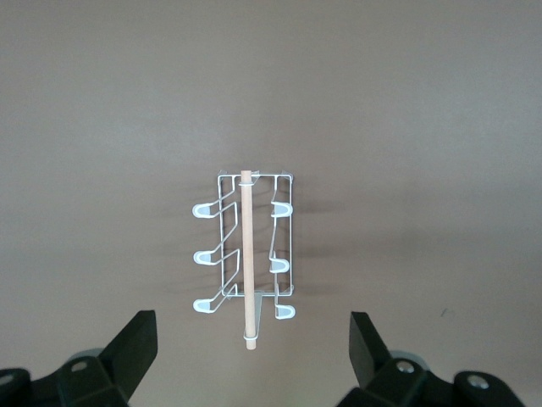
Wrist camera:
> Going by depth from the camera, is the spot at (367, 322) the nearer one relative to the spot at (150, 385)?
Options: Yes | No
Yes
> Roughly how far is the spot at (367, 322) from the spot at (289, 331) in the actual scene?
Options: 940 millimeters | 530 millimeters
530 millimeters
> So how far away from us is the spot at (429, 14) in this picture?
Options: 793 millimeters | 551 millimeters | 383 millimeters | 1142 millimeters
551 millimeters
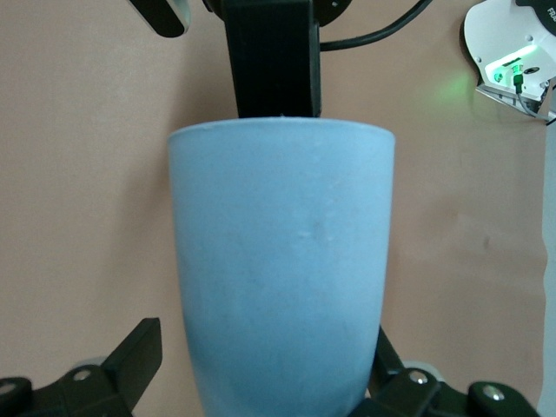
> Going by depth from the camera, is the spot at (526, 182) the nearer one relative to the spot at (221, 188)?
Options: No | Yes
No
> Roughly how far is the spot at (155, 116) from the spot at (526, 182) in the actual scene?
Options: 962 millimeters | 1403 millimeters | 659 millimeters | 452 millimeters
659 millimeters
> So how far away from us is the spot at (288, 340) in this picture?
Options: 100 millimeters | 153 millimeters
100 millimeters
